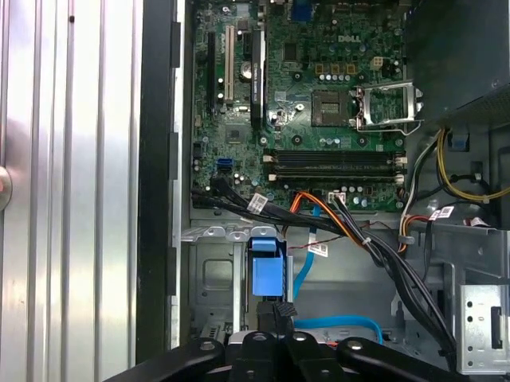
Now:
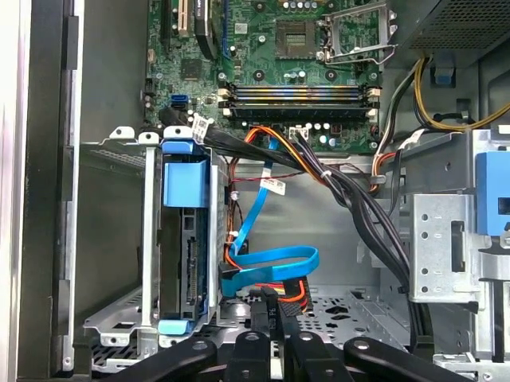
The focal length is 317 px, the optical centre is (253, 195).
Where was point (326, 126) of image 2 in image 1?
[359, 189]
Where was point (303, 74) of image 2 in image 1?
[338, 141]
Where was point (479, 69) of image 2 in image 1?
[489, 136]
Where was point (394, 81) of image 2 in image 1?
[417, 146]
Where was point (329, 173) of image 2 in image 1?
[369, 239]
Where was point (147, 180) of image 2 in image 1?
[235, 271]
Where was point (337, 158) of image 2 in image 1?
[367, 215]
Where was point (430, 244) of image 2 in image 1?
[474, 326]
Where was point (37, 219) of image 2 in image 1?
[148, 314]
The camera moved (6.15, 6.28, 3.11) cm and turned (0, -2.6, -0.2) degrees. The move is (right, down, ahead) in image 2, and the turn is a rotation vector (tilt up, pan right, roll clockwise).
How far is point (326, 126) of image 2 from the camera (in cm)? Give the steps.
Match in image 1: (359, 189)
Lens distortion: small
Corrected for the turn = (359, 189) rotated by (0, 2.6, 0.2) degrees = (375, 189)
Disparity in y = 189 − 126 = 63 px
Pixels from centre = 189 − 195 = -6 px
Depth = (focal length × move down − pixels from centre × move ahead) / disparity = (317 × 6.28 − (-6) × 3.11) / 63 = (1990.76 − (-18.66)) / 63 = 2009.42 / 63 = 31.9 cm
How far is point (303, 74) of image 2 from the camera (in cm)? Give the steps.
Match in image 1: (338, 141)
Lens distortion: small
Corrected for the turn = (338, 141) rotated by (0, 2.6, 0.2) degrees = (354, 141)
Disparity in y = 141 − 74 = 67 px
Pixels from centre = 141 − 195 = -54 px
Depth = (focal length × move down − pixels from centre × move ahead) / disparity = (317 × 6.28 − (-54) × 3.11) / 67 = (1990.76 − (-167.94)) / 67 = 2158.7 / 67 = 32.2 cm
